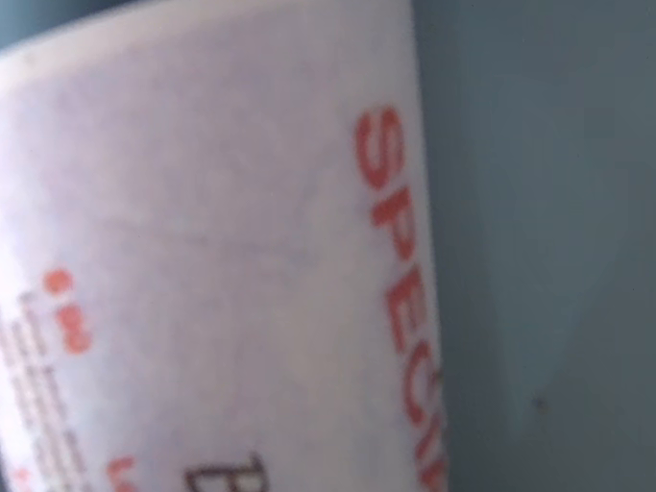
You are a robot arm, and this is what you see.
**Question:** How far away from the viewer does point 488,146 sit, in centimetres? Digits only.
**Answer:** 7.3

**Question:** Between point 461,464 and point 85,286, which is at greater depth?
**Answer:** point 461,464

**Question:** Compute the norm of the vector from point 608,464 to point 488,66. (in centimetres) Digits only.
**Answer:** 4.5

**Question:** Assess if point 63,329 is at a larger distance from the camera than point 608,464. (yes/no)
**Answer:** no

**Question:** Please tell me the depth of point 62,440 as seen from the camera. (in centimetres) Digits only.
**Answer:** 6.0

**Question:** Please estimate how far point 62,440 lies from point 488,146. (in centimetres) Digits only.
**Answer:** 5.3

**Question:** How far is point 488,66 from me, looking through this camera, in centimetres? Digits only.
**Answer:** 7.0

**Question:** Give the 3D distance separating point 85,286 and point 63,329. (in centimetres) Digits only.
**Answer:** 0.5

